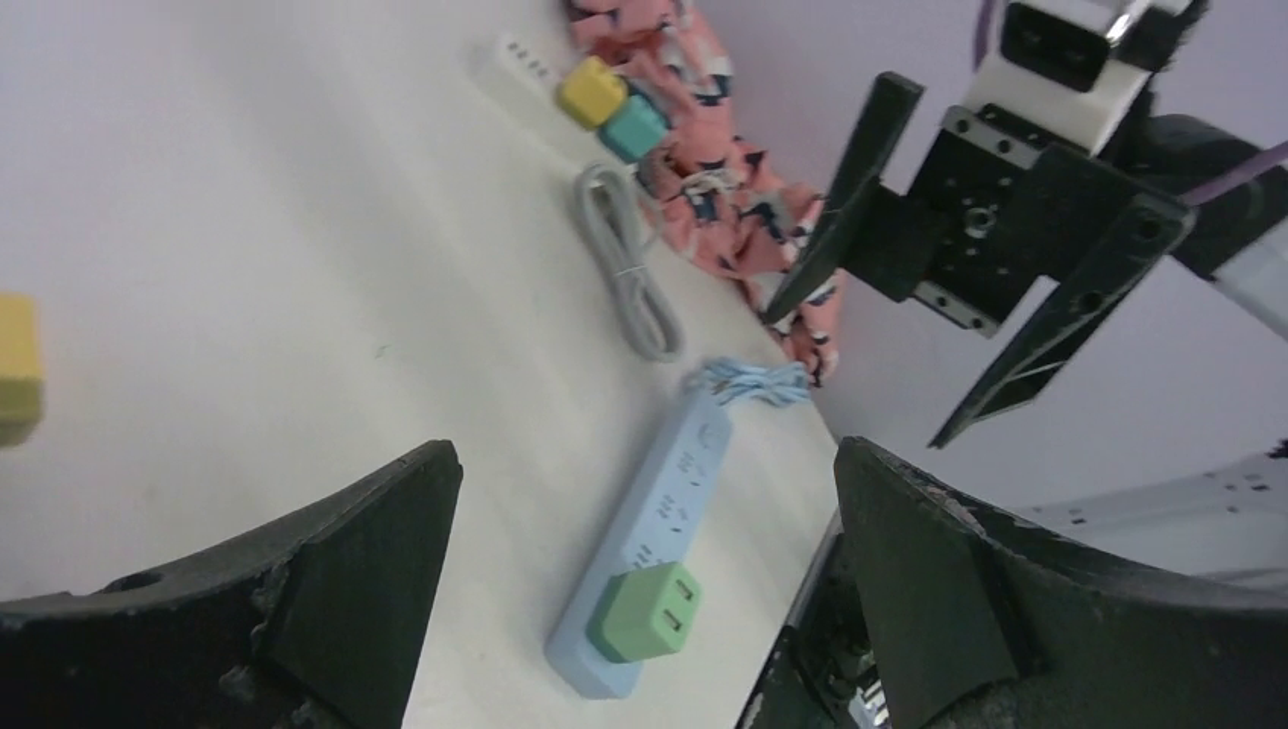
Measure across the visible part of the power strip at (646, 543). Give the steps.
True size ≈ 4.8 cm
Edges: (611, 525), (680, 561)
Size in pixels = √((680 - 611)² + (561 - 525)²) = 78 px
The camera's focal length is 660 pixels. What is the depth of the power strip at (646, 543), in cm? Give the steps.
Distance from the camera = focal length × true size / size in pixels = 660 × 4.8 / 78 = 40.6 cm
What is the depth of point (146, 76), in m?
0.305
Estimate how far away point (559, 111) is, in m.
0.542
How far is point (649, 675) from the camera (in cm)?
38.4
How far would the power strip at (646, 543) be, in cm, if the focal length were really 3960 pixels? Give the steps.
Distance from the camera = focal length × true size / size in pixels = 3960 × 4.8 / 78 = 243.7 cm
